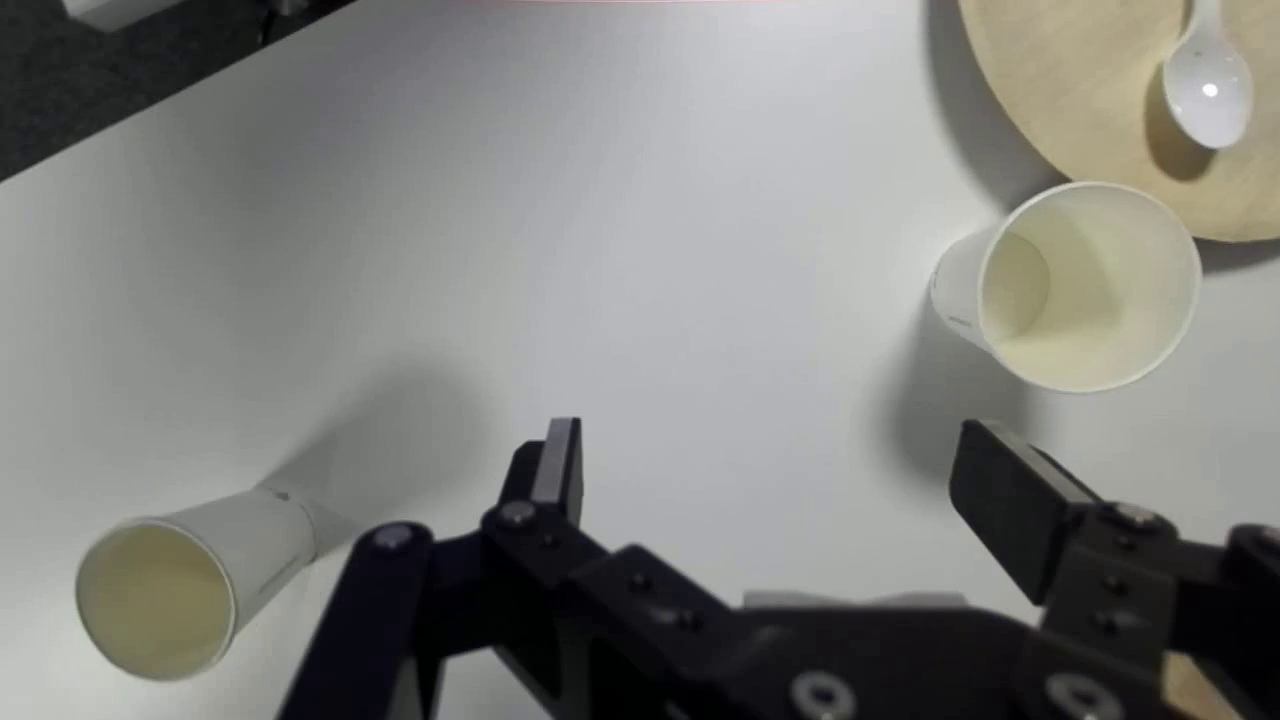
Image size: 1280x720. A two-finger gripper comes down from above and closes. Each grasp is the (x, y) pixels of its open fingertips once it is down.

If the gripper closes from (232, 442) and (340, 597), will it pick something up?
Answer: No

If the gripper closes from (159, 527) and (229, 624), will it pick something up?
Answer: No

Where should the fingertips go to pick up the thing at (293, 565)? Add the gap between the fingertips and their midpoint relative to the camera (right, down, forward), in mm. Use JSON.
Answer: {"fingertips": [[139, 498], [249, 652]], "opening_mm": 90, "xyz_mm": [-213, 102, 350]}

